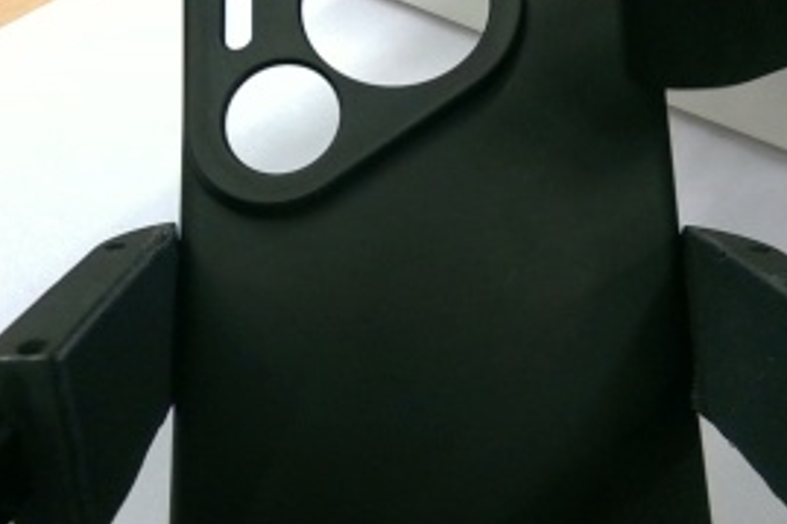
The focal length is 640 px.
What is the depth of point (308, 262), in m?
0.083
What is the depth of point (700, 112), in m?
0.273
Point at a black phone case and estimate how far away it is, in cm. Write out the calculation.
Location: (437, 417)
Edges: (182, 216), (674, 216)
Apparent span = 674 - 182 = 492 px
Physical span ≈ 6.7 cm
Distance from the camera = focal length × physical span / apparent span = 640 × 6.7 / 492 = 8.7 cm
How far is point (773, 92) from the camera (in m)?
0.246
